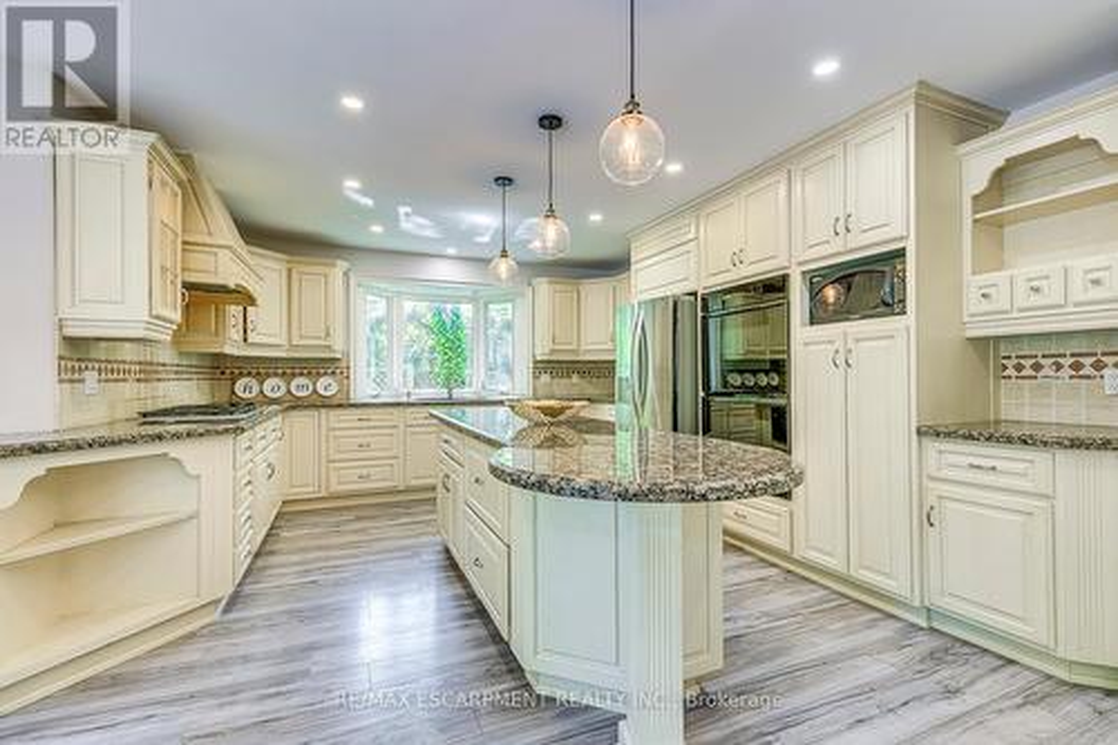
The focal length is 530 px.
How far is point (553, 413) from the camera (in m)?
2.308
